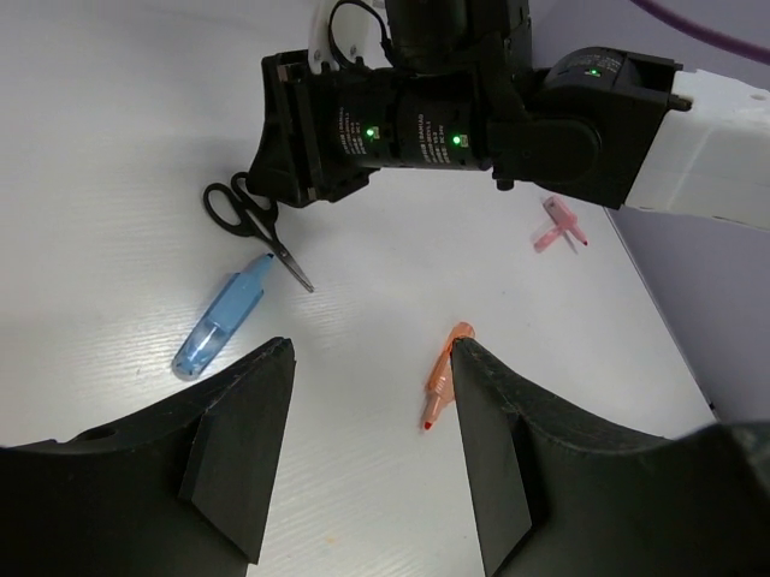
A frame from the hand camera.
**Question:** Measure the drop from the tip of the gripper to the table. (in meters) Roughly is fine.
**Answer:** I'd estimate 0.20m.

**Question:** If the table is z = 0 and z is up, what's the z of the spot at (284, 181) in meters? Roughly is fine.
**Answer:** It's 0.05m up.

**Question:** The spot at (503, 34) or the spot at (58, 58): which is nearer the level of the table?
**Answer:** The spot at (58, 58) is lower.

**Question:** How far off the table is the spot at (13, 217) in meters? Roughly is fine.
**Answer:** Its height is 0.00m.

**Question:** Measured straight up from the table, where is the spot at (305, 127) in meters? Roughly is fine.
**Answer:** It's 0.11m up.

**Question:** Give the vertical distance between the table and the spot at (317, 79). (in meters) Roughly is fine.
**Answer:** It's 0.13m up.

